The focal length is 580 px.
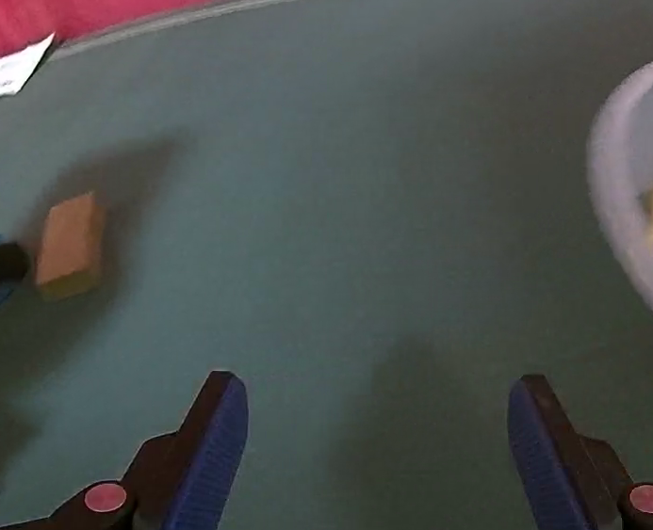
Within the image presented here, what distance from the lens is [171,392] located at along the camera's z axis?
7.81 inches

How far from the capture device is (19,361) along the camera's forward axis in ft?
0.745

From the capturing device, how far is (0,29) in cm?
55.3

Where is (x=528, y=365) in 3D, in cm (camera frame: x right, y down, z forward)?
(6.2, 3.2, 17.2)

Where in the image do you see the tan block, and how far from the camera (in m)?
[72, 246], 0.251 m

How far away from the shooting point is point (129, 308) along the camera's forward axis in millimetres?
234

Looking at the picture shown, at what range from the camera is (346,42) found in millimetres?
372

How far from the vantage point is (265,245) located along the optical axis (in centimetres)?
24.2

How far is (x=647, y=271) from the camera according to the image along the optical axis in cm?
14.5

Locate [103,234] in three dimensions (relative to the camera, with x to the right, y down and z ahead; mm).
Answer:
(-112, -14, 277)

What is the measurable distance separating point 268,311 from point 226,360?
0.081ft

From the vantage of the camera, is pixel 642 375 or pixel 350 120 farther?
pixel 350 120

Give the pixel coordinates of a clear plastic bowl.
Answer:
(618, 161)

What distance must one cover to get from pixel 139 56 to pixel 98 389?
0.334 meters

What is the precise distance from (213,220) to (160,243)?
2.7 centimetres

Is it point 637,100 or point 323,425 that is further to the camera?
point 637,100

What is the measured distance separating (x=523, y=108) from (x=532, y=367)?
0.153m

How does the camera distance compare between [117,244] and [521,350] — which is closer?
[521,350]

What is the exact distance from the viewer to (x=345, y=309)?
0.208 m
